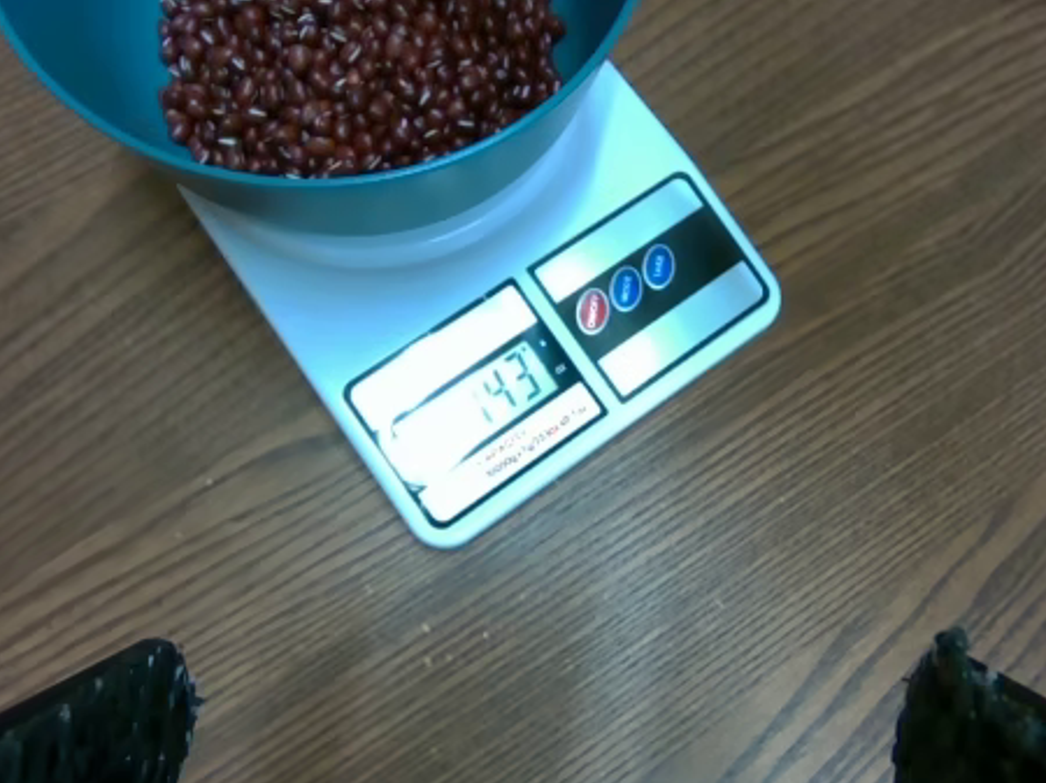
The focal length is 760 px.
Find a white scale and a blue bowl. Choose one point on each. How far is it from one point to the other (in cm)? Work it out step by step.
White scale: at (498, 331), depth ≈ 24.9 cm
Blue bowl: at (84, 40), depth ≈ 20.4 cm
Gap across the image ≈ 13.3 cm
Depth gap = 24.9 − 20.4 = 4.5 cm
Straight-line distance = √(gap across the image² + depth gap²) = √(13.3² + 4.5²) = 14.0 cm
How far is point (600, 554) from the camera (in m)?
0.255
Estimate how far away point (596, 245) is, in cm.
25.7
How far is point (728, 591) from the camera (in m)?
0.255
